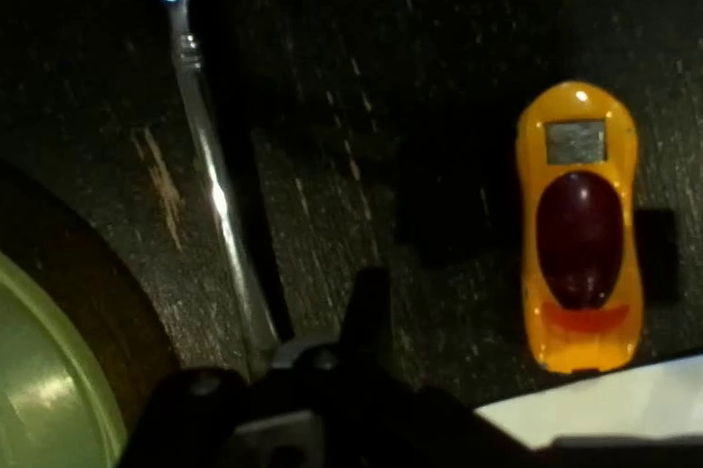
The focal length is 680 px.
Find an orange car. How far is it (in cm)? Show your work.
Pixel: (578, 140)
Endpoints: (574, 82), (584, 368)
Size in the image = √((584 − 574)² + (368 − 82)²) = 286 px
Real size ≈ 7.2 cm
Depth = focal length × real size / size in the image = 680 × 7.2 / 286 = 17.1 cm
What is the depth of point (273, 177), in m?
0.181
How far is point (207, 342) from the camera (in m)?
0.190
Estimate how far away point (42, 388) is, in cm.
18.9
